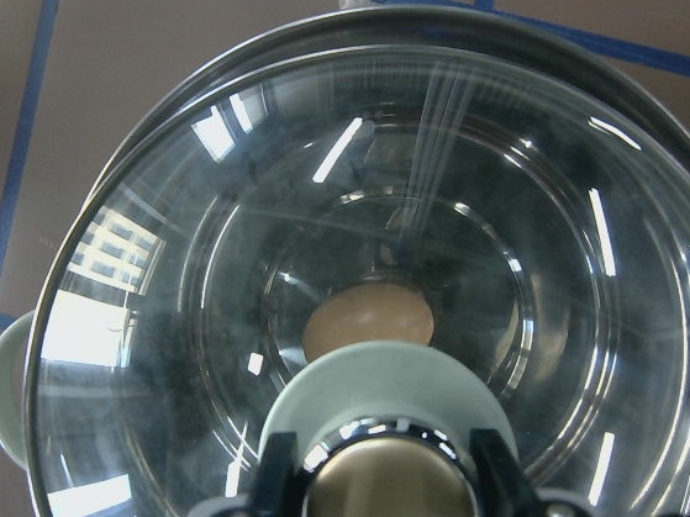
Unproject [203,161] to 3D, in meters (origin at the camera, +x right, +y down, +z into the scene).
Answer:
(-0.051, -0.035, 0.203)

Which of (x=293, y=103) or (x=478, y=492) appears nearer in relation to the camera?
(x=478, y=492)

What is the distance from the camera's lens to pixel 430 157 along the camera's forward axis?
225mm

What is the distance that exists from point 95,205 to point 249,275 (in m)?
0.08

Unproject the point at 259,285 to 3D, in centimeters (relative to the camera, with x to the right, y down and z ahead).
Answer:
(-3.8, 1.2, 25.2)

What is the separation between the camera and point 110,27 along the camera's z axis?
325 mm

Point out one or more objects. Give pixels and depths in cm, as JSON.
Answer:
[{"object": "rounded beige knob", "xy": [386, 500], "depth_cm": 12.8}]

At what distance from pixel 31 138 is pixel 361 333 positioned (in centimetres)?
23.4

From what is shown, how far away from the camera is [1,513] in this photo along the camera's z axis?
35.6 centimetres

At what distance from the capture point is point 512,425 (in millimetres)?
258

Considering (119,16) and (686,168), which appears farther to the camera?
(119,16)

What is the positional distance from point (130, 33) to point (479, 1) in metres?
0.20

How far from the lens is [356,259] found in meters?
0.25

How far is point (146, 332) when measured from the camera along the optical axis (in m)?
0.23

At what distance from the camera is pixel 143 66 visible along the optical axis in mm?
325

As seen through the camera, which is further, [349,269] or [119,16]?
[119,16]

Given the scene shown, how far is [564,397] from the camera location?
0.25 meters

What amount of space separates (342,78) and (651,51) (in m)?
0.20
